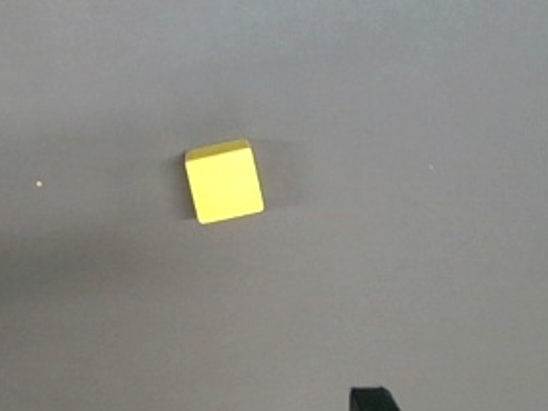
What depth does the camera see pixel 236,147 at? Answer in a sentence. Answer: Seen from the camera, pixel 236,147 lies at a depth of 56.0 cm.
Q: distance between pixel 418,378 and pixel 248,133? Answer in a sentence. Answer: As the crow flies, pixel 418,378 to pixel 248,133 is 24.7 cm.
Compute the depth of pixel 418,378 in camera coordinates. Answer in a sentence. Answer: Pixel 418,378 is at a depth of 65.4 cm.
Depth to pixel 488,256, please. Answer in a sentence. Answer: The camera's distance to pixel 488,256 comes out to 63.4 cm.
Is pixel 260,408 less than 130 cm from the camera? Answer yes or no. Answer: yes
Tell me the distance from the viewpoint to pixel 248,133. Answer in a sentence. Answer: From the lens, pixel 248,133 is about 59.4 cm away.
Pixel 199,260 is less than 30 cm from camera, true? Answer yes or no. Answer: no
